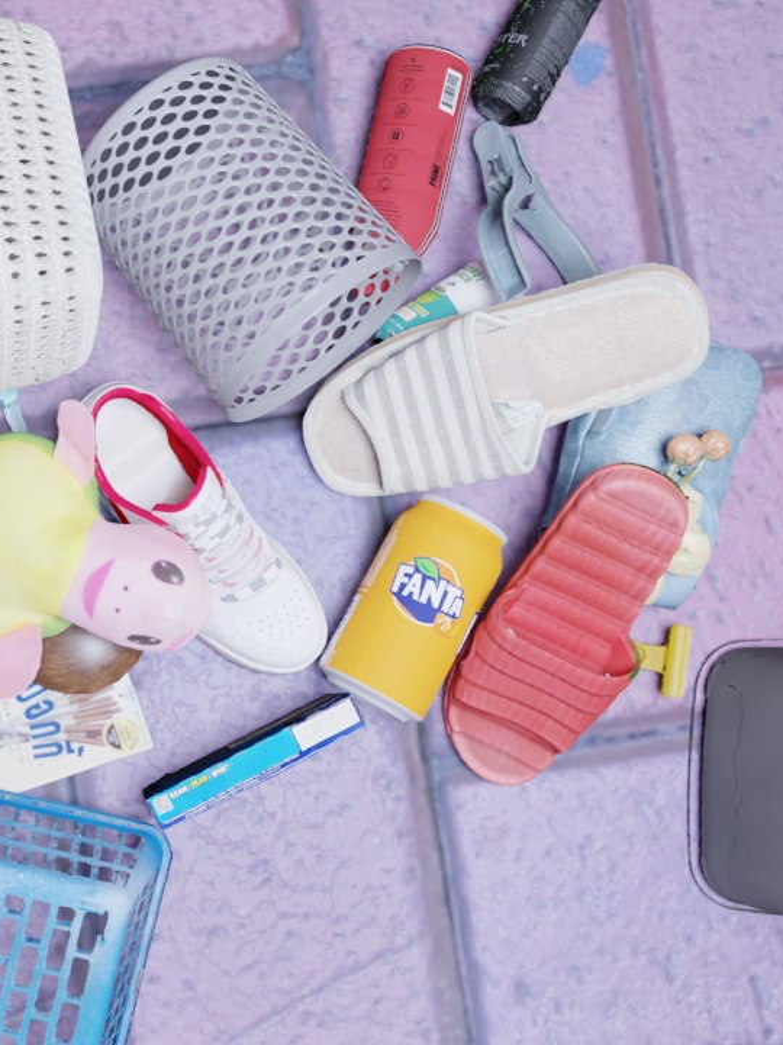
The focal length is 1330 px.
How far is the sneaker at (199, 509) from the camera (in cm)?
88.0
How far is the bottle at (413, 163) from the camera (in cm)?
93.0
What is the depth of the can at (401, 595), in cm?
90.2
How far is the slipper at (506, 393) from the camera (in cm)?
87.2
